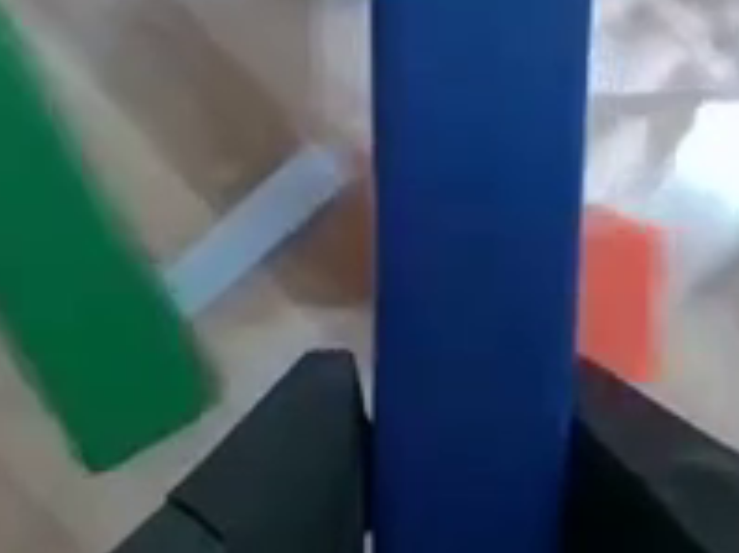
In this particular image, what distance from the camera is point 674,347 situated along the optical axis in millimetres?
215

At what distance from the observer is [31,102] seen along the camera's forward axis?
183 millimetres

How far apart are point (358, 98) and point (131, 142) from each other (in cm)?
3.8

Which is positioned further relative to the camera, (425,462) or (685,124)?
(685,124)

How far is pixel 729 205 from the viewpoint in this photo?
211mm

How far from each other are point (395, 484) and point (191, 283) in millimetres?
117

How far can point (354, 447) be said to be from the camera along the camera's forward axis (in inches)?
3.46

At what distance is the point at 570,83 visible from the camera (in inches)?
3.12

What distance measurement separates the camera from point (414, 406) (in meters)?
0.09

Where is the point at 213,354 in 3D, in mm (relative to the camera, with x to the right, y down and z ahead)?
(-26, 13, 203)

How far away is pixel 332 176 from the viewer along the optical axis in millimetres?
200

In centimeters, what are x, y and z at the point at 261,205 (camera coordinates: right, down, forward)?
(-1.8, -1.2, 20.0)

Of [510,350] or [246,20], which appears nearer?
[510,350]

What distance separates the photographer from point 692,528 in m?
0.07

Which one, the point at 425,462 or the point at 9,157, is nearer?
the point at 425,462

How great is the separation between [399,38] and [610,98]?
5.22 inches

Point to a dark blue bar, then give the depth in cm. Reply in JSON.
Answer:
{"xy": [477, 113], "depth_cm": 8.0}
